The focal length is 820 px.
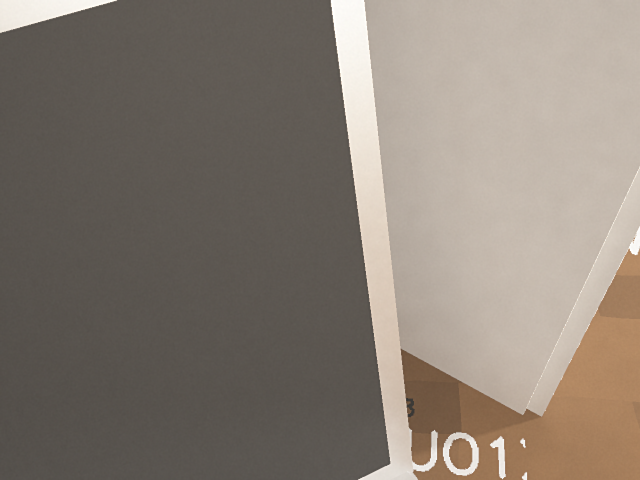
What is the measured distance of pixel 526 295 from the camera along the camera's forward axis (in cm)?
27.7

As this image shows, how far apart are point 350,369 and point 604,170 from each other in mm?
99

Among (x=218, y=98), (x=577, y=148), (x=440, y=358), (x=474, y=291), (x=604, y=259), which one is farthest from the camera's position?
(x=440, y=358)

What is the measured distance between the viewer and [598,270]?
0.254 meters

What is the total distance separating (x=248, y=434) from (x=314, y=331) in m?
0.040

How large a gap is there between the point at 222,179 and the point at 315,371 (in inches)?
3.07

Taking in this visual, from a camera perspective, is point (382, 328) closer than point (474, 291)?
Yes

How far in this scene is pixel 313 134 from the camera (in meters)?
0.213

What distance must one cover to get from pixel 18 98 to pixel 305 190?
0.254 ft

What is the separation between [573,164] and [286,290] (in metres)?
0.087

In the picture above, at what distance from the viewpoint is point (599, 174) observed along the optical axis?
0.732 feet

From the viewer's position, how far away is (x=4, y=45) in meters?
0.169

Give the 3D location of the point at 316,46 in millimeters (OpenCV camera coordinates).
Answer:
(-1, -47, 201)

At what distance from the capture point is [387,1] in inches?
8.77

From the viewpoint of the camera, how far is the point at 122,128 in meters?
0.189

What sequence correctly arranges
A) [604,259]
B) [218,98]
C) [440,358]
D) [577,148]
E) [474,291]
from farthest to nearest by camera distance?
[440,358] > [474,291] > [604,259] > [577,148] > [218,98]

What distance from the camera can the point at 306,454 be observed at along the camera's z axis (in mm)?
274

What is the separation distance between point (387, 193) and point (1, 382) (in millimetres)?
137

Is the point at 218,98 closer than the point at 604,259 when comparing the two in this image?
Yes

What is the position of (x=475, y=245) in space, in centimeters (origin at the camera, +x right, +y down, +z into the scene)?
(5.2, 0.2, 27.4)

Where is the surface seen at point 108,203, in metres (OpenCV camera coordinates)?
(-0.051, -0.009, 0.197)

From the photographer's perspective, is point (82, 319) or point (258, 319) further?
point (258, 319)

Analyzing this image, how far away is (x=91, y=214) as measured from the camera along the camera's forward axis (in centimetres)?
19.7
